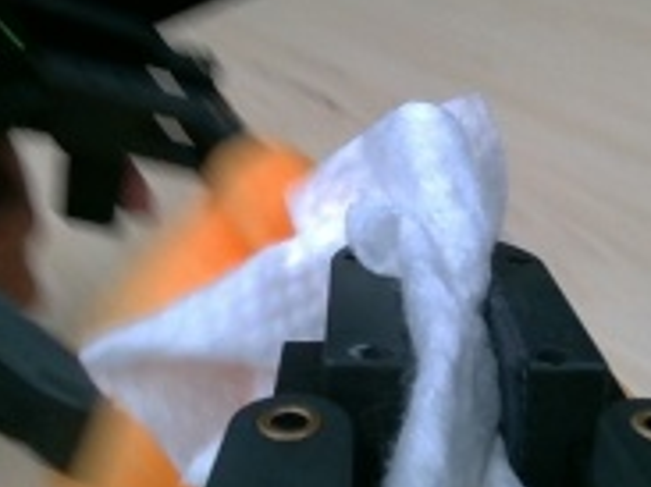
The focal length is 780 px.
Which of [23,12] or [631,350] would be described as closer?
[23,12]

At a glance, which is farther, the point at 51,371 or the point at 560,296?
the point at 51,371

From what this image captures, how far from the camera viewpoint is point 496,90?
0.396 meters

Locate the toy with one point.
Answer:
(222, 215)

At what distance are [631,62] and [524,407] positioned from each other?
0.364m

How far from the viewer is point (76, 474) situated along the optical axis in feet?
0.358

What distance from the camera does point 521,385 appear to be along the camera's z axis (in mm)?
75

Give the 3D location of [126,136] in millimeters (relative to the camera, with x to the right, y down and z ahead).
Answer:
(-49, -26, 192)

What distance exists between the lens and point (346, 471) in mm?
63

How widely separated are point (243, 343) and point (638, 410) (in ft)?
0.175

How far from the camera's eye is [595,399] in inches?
2.88

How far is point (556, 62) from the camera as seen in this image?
0.407m

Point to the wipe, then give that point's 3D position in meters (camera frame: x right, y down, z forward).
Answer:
[435, 279], at (0.013, 0.004, 0.089)

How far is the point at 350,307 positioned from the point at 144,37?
0.477 ft

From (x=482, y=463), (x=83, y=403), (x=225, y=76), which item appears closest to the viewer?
(x=482, y=463)

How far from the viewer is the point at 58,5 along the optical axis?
203mm

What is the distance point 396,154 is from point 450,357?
0.103 feet

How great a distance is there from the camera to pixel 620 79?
38.0cm

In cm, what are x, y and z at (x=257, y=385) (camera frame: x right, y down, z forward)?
(-0.9, 1.9, 10.6)
